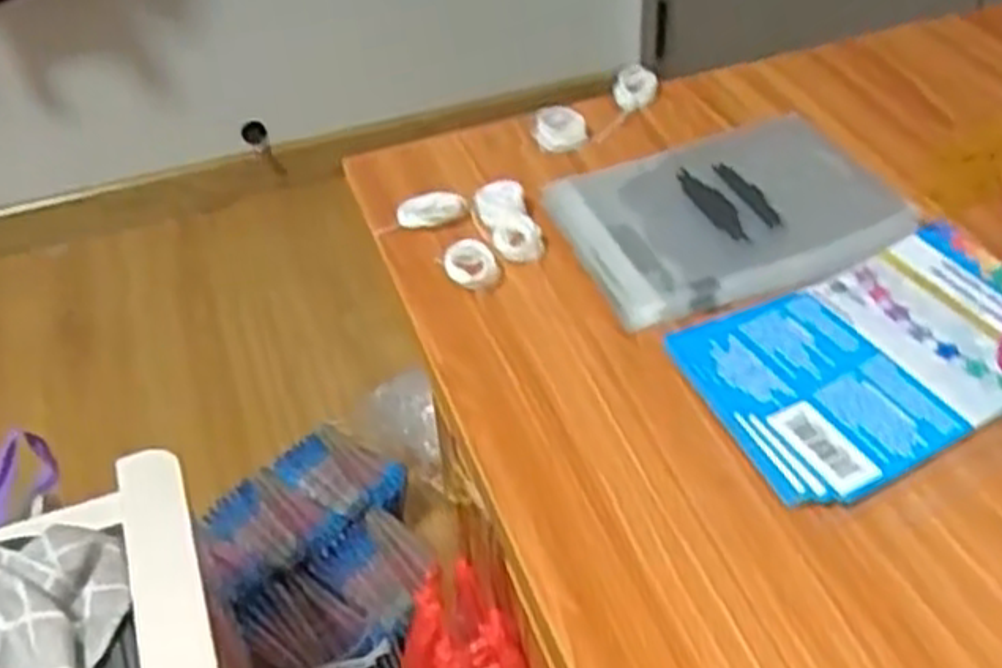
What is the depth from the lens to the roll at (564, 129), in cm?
67.2
